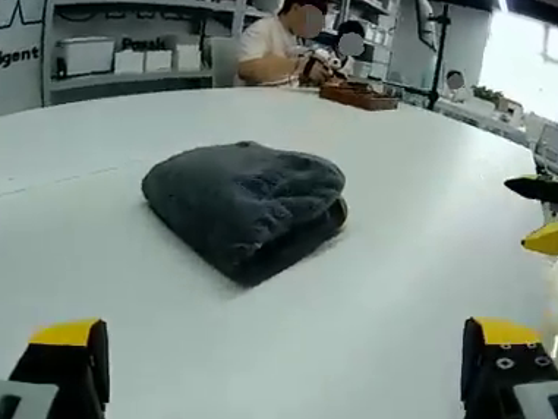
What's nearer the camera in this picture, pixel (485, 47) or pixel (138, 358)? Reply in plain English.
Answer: pixel (138, 358)
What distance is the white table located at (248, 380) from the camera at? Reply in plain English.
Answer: Its depth is about 182 mm.
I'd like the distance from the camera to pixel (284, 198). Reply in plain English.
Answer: Pixel (284, 198) sits about 290 mm away.
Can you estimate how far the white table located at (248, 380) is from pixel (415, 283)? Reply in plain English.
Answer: About 191 mm.
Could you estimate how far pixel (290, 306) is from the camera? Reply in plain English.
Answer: Maybe 247 mm.
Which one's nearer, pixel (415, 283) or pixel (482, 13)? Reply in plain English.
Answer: Pixel (415, 283) is closest.
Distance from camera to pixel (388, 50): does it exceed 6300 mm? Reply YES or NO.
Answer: NO
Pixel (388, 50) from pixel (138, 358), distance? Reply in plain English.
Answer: It's about 5543 mm.
